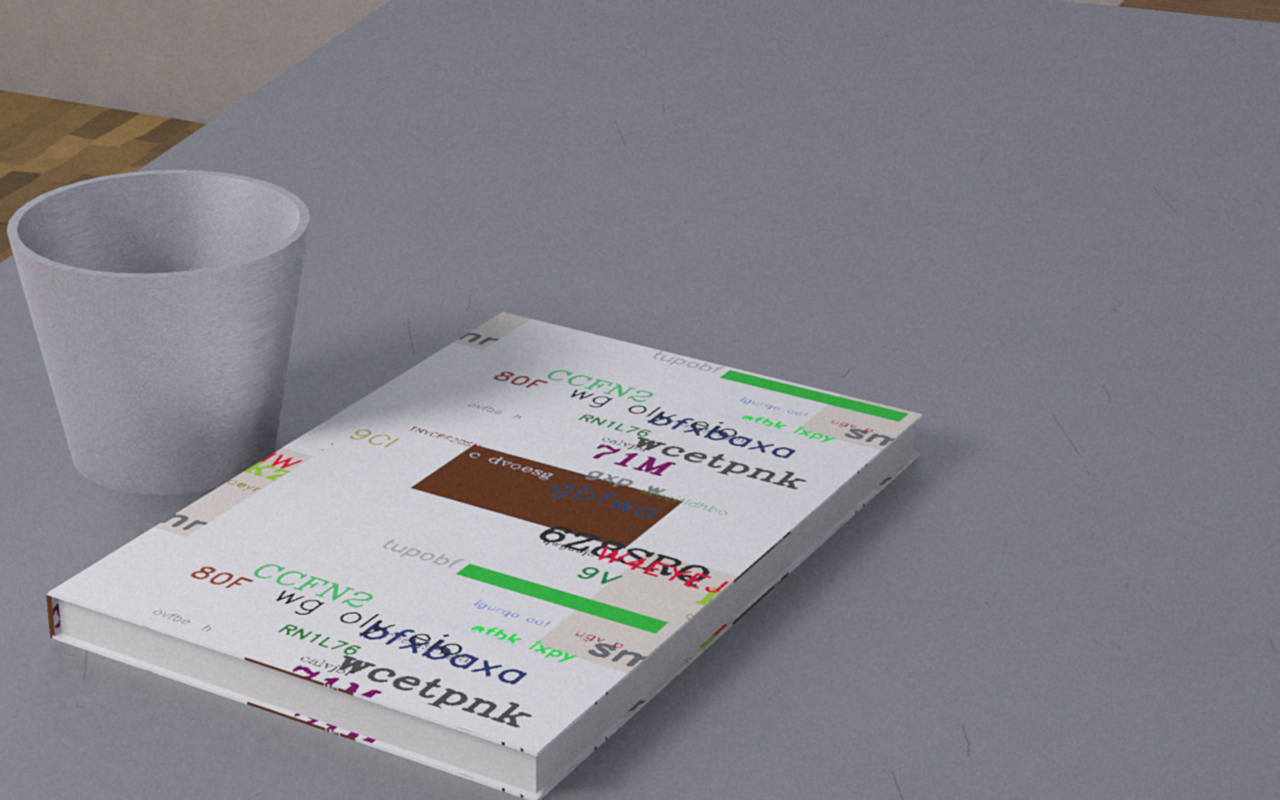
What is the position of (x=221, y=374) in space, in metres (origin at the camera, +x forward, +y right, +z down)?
(0.803, -0.127, -0.008)

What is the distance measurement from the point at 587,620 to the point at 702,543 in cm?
5.6

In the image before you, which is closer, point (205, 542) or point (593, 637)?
point (593, 637)

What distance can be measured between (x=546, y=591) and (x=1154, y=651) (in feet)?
0.561

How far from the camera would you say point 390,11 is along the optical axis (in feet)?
4.245

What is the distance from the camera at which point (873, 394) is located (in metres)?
0.897

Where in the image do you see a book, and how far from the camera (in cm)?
[493, 548], 76.1 cm

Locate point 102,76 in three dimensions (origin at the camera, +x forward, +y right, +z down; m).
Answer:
(3.672, -0.743, -0.447)

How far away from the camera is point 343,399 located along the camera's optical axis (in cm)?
88.7

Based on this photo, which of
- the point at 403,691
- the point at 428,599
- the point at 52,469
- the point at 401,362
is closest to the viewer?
the point at 403,691

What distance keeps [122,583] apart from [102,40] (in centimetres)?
301.9

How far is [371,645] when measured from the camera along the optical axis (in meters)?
0.710

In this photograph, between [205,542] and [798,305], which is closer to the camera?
[205,542]

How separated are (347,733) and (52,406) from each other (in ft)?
0.764

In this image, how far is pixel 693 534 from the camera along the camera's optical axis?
0.771 metres

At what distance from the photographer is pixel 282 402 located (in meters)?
0.884

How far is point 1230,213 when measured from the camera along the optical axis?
3.474 feet

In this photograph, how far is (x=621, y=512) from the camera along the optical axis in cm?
78.3
